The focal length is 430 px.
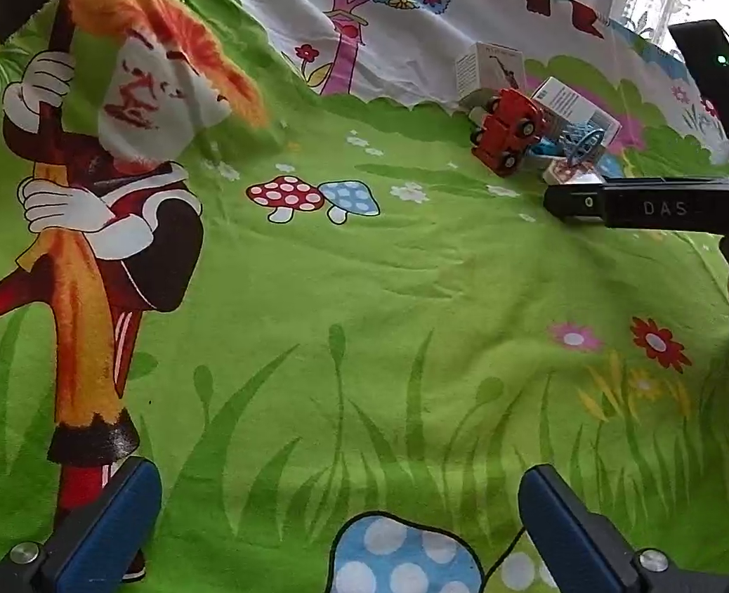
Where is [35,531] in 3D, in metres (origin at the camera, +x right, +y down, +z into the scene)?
(-0.085, 0.059, 0.075)

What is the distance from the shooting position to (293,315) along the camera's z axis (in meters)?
0.154

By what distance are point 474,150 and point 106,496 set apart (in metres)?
0.285

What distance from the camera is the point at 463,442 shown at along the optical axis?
5.04 inches

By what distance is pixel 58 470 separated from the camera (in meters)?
0.090

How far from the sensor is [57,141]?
0.417 feet

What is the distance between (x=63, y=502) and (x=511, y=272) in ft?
0.639

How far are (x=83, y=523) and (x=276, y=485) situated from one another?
0.055 m

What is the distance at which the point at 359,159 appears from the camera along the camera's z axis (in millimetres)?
245

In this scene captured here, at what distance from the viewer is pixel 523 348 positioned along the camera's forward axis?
16.0 centimetres

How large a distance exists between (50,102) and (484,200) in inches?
8.60

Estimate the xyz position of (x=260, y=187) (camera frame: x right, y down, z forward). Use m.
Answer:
(-0.051, -0.055, 0.208)

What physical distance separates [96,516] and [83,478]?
0.032m

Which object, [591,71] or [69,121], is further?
[591,71]

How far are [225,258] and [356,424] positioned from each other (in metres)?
0.088

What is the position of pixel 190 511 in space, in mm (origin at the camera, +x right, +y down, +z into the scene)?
(-47, 58, 100)

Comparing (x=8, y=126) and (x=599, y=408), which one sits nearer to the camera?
(x=8, y=126)

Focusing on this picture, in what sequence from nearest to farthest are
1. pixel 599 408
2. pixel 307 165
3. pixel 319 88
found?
pixel 599 408, pixel 307 165, pixel 319 88

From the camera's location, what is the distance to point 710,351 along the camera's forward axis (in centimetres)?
18.4

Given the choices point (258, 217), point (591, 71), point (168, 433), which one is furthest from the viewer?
point (591, 71)

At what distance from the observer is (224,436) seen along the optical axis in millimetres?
118

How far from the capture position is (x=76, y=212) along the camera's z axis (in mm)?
134

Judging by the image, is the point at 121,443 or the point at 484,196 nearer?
the point at 121,443
